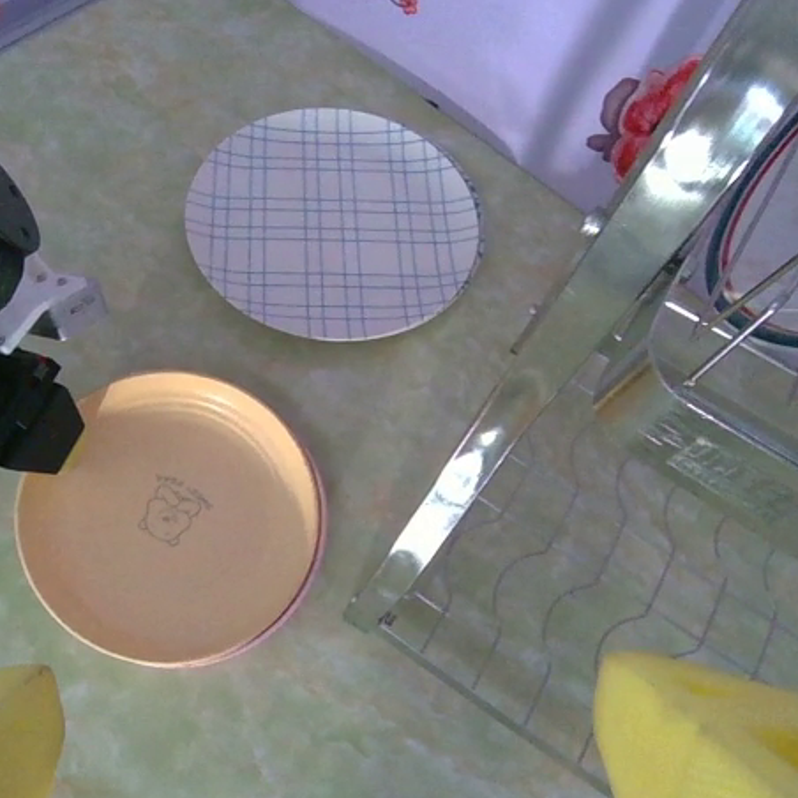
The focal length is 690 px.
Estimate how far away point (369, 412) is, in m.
0.547
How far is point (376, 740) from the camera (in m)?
0.451
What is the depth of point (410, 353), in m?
0.571
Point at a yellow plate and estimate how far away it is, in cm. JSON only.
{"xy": [172, 516], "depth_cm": 49.7}
